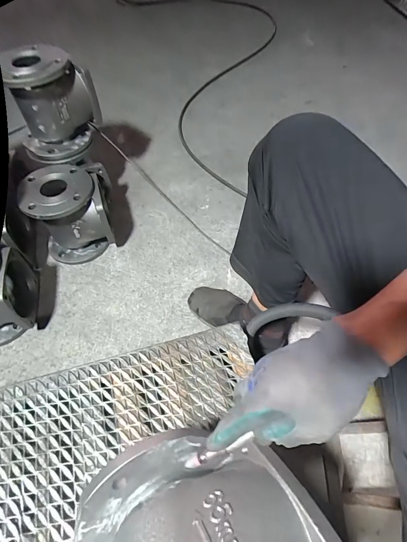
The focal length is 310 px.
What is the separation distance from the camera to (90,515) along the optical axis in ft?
0.996

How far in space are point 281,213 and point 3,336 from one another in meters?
0.693

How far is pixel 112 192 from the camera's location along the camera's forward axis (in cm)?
93.1

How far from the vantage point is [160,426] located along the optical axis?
0.469 m

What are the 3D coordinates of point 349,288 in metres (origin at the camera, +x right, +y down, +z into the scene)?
(0.190, 0.022, 0.410)

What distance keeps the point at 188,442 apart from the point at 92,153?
2.821 ft

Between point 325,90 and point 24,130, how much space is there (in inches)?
41.94

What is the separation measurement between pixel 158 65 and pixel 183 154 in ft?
1.861

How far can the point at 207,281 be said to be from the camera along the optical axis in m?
0.824

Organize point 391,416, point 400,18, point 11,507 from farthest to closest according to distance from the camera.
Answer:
point 400,18 → point 11,507 → point 391,416

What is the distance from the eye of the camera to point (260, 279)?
55.1 cm

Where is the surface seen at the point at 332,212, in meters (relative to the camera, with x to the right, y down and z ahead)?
(0.168, -0.077, 0.411)

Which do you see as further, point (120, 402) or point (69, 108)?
point (69, 108)

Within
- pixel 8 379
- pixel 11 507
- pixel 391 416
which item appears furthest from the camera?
pixel 8 379

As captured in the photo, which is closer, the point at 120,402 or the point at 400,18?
the point at 120,402

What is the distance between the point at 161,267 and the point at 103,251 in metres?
0.174

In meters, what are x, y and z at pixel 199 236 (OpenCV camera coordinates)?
(-0.013, -0.098, 0.899)

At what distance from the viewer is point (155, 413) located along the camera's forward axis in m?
0.482

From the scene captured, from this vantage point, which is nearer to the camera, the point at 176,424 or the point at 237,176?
the point at 176,424

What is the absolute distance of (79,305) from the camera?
792mm

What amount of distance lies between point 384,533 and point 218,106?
46.90 inches

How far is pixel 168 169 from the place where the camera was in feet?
3.373

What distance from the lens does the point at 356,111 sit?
1281 millimetres
